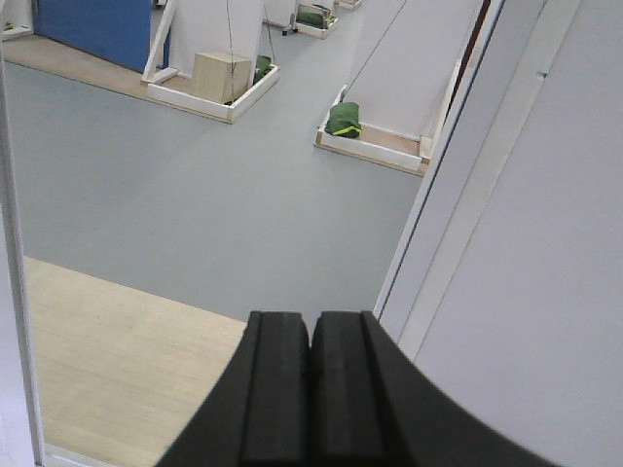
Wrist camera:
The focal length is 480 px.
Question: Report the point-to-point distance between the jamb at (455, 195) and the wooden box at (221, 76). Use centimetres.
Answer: 251.1

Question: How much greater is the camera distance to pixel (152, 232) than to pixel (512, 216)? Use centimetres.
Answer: 125.7

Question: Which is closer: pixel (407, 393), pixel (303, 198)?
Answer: pixel (407, 393)

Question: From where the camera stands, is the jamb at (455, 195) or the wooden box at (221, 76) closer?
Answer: jamb

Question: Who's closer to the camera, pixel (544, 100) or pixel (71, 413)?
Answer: pixel (544, 100)

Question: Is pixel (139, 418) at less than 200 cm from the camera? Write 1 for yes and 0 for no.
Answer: 1

